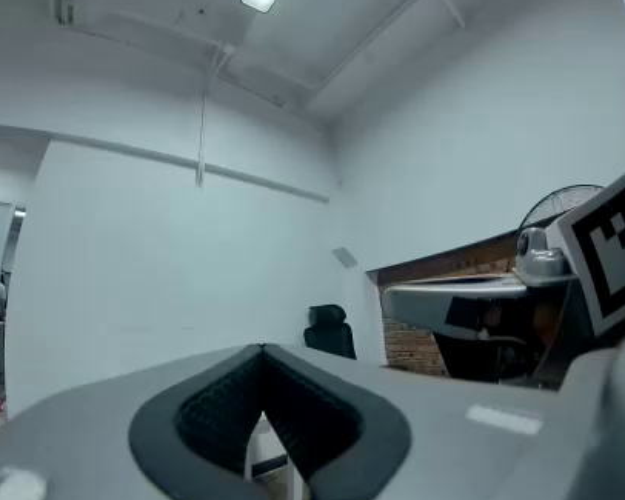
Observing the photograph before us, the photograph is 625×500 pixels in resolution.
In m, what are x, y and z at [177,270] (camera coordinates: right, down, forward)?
(-0.775, 0.127, 1.201)

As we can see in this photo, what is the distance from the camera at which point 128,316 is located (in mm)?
967

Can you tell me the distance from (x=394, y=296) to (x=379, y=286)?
2027 millimetres

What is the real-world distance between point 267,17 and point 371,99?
1.268 m

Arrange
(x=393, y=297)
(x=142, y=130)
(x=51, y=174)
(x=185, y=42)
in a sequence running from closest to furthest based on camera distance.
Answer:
(x=393, y=297) < (x=51, y=174) < (x=142, y=130) < (x=185, y=42)

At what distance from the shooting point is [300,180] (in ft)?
6.525

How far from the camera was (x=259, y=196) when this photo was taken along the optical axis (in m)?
1.717

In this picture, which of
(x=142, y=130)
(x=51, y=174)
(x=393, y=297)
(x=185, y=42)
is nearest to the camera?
(x=393, y=297)

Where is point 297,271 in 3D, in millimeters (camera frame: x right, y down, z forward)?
(-109, 166, 1780)

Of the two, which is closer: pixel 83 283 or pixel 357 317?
pixel 83 283

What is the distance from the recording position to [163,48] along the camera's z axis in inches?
53.60

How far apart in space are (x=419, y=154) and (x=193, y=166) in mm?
1754

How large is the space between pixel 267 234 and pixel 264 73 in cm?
169.8

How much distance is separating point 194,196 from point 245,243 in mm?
476

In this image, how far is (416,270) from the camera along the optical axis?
6.165 feet

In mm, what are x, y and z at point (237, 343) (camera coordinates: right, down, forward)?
(-444, 591, 1337)

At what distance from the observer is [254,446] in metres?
1.154

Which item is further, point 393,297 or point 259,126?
point 259,126

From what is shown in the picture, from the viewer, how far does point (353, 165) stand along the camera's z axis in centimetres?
225.5

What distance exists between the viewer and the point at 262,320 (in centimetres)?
148.7

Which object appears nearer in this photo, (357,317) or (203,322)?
(203,322)

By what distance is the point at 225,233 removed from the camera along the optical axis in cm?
146.1

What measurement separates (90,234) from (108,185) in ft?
1.068
